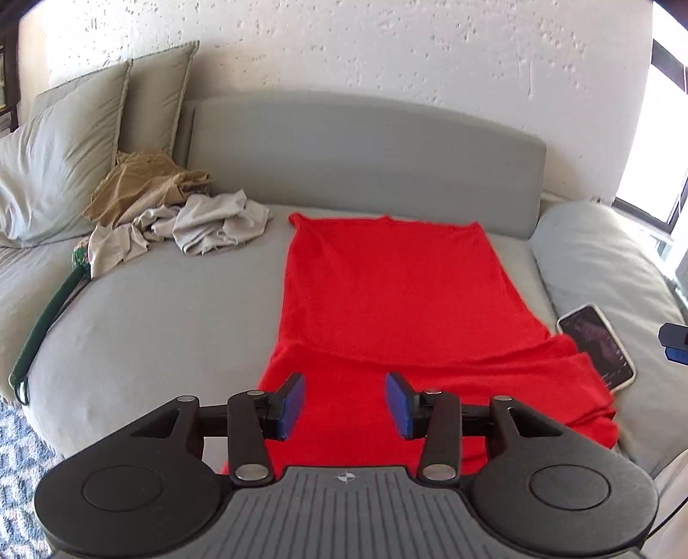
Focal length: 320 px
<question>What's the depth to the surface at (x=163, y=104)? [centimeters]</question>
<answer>57.4 cm</answer>
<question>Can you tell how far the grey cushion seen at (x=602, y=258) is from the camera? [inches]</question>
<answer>18.7 in</answer>
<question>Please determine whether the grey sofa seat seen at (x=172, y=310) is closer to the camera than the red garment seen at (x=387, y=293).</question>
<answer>yes</answer>
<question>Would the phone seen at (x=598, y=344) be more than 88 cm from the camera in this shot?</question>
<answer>no</answer>
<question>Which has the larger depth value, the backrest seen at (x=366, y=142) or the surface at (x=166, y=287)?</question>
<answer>the backrest seen at (x=366, y=142)</answer>
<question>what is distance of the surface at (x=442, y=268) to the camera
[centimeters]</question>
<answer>51.4 cm</answer>
